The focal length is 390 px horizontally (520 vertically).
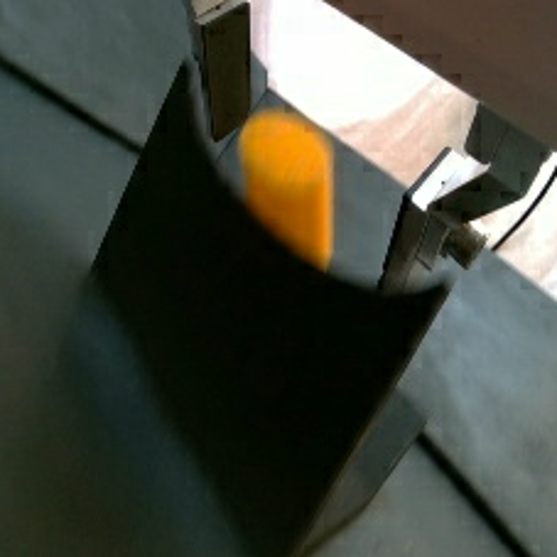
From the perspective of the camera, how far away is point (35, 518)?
0.247 feet

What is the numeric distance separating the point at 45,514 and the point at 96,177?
0.683ft

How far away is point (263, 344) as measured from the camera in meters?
0.11

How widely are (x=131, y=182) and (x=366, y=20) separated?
0.368ft

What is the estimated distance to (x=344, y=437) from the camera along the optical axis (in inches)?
3.88

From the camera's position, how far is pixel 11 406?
89 mm

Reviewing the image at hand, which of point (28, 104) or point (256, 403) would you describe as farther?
point (28, 104)

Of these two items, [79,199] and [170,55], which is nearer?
[79,199]

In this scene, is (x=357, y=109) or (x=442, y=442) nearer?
(x=442, y=442)

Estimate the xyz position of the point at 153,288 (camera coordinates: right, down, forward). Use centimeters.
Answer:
(-4.6, 0.3, 14.2)

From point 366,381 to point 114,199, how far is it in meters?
0.20

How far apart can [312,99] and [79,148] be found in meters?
0.45

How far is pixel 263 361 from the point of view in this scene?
0.11 meters

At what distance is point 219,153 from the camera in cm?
49.0

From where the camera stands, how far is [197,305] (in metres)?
0.13

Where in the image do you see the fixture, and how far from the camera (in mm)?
(241, 376), 116 mm

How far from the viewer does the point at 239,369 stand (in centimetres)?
11.7

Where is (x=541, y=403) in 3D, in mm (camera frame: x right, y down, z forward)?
(213, 76, 311)
